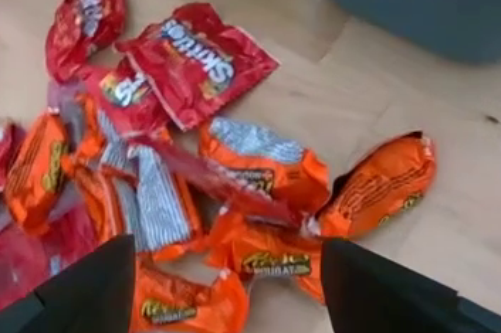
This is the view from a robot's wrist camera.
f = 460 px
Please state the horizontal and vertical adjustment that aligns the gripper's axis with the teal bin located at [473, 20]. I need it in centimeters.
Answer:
The alignment correction needed for the teal bin located at [473, 20] in the tool frame is 11.6 cm right and 4.7 cm up.
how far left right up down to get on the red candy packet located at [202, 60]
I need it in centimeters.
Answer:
Move the gripper 0.1 cm left and 2.0 cm up.
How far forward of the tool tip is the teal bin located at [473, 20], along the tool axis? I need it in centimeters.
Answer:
11.6 cm from the fingertips.
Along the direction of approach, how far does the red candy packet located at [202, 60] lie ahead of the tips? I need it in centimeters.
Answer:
The red candy packet located at [202, 60]: 18.1 cm.
